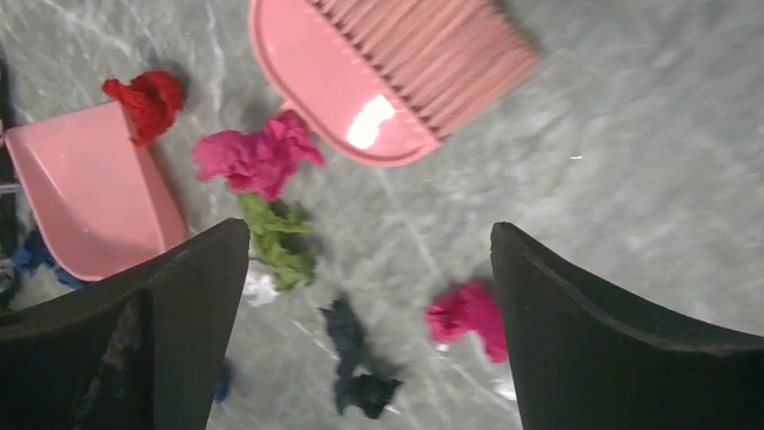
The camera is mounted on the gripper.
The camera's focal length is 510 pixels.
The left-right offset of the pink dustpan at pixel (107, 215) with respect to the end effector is 21.6 cm to the left.
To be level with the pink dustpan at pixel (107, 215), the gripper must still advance 14.5 cm.
